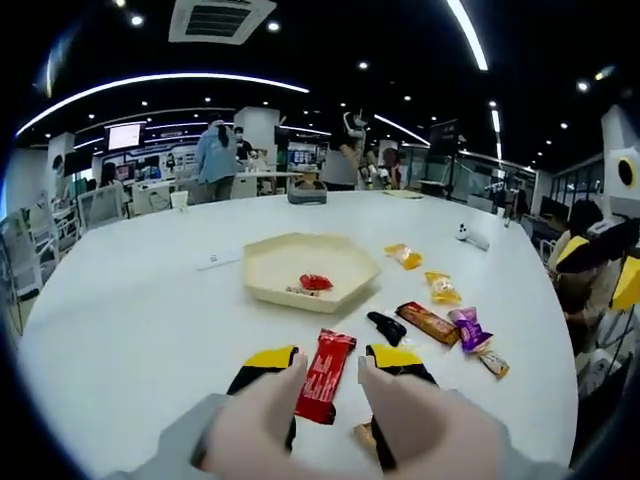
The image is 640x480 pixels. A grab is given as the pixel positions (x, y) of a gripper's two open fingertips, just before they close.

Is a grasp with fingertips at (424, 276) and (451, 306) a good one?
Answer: Yes

